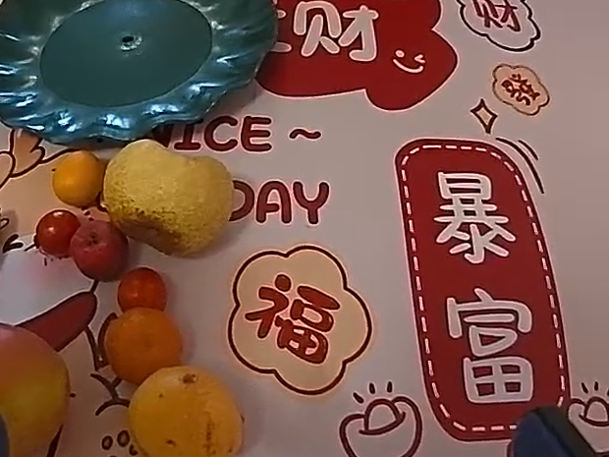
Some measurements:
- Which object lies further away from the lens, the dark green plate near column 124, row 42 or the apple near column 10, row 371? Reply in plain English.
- The dark green plate, it's more distant.
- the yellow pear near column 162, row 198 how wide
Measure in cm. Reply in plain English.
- Maybe 7.1 centimetres.
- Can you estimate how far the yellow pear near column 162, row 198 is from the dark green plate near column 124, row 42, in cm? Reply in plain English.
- roughly 20.4 centimetres
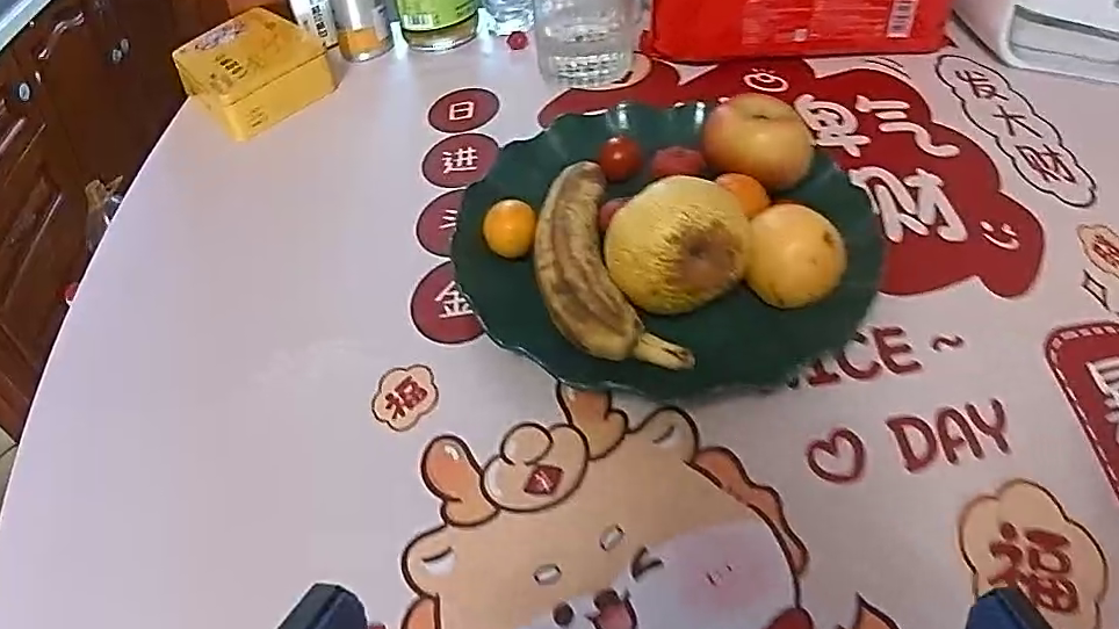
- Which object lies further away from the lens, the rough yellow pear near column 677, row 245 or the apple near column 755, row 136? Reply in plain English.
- The apple, it's more distant.
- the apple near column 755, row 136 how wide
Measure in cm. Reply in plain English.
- Maybe 6.6 centimetres.
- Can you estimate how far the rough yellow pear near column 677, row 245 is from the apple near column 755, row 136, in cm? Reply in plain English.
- roughly 11.3 centimetres
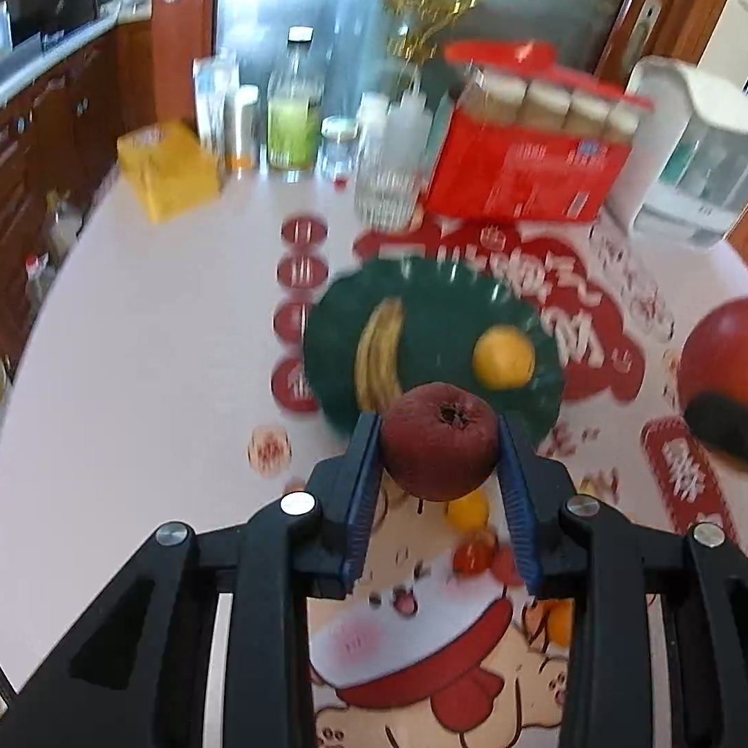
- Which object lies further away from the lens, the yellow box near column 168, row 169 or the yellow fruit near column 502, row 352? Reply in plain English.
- The yellow box, it's more distant.
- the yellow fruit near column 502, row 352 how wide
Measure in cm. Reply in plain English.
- Maybe 5.4 centimetres.
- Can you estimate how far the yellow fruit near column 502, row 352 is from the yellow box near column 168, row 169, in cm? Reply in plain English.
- roughly 44.6 centimetres
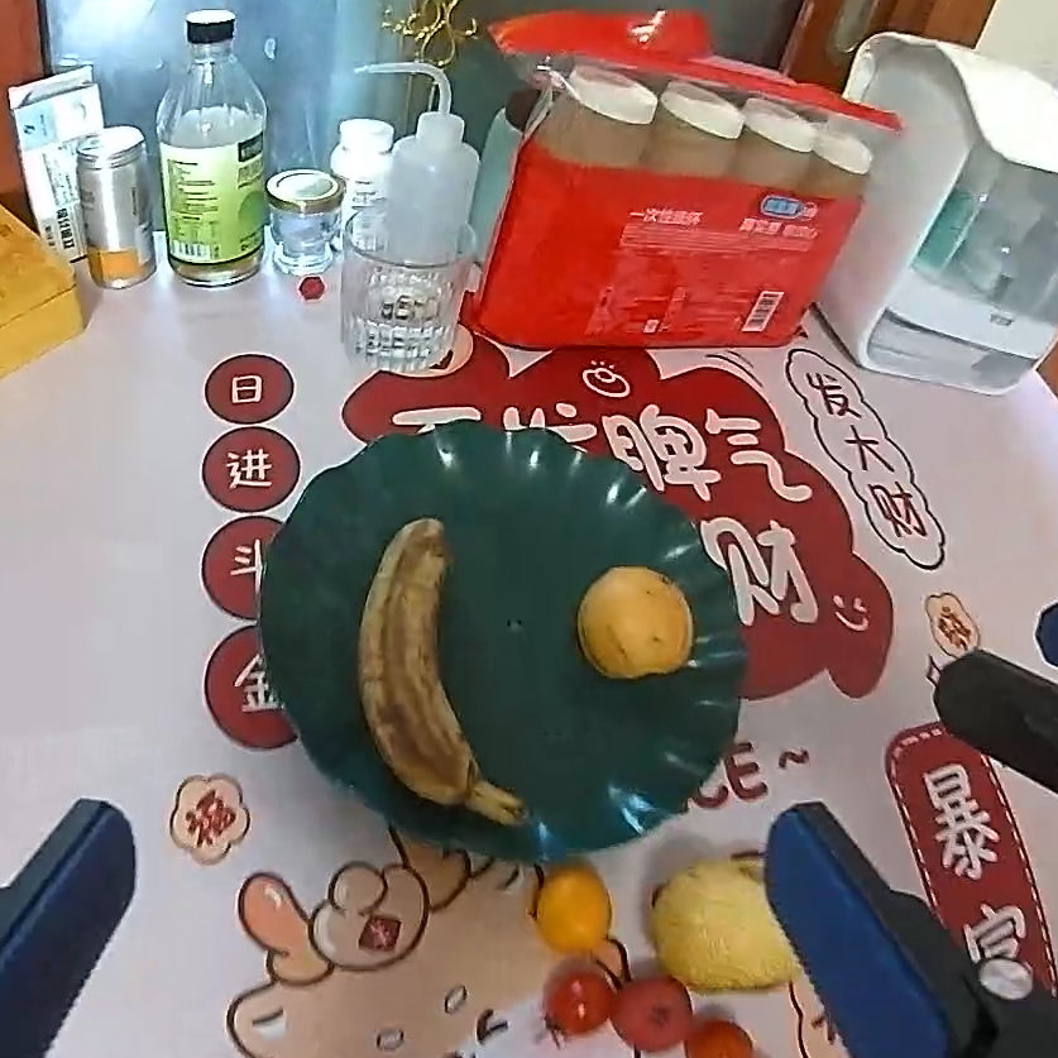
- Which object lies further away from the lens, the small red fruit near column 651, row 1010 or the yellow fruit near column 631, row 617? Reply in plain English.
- The yellow fruit, it's more distant.
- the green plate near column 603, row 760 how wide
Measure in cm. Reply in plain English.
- Maybe 24.0 centimetres.
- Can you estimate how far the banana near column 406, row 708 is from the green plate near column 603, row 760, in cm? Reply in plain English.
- roughly 10.0 centimetres
